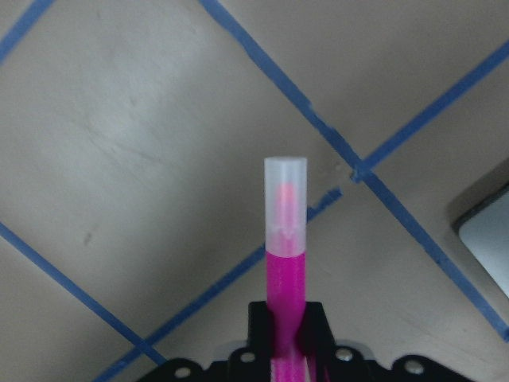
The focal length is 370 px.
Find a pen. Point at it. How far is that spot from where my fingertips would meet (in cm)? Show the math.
Where the fingertips would meet: at (285, 324), depth ≈ 16.0 cm
Pen: at (285, 171), depth ≈ 13.3 cm
Ahead = object depth - fingertip depth = 13.3 - 16.0 = -2.7 cm
Right of the fingertips ≈ -0.2 cm
Down from the fingertips ≈ -6.5 cm
Distance = sqrt(ahead^2 + right^2 + down^2) = sqrt((-2.7)^2 + (-0.2)^2 + (-6.5)^2) = 7.0 cm
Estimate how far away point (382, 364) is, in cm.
32.4
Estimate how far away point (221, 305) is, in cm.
31.0
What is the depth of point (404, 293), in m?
0.30
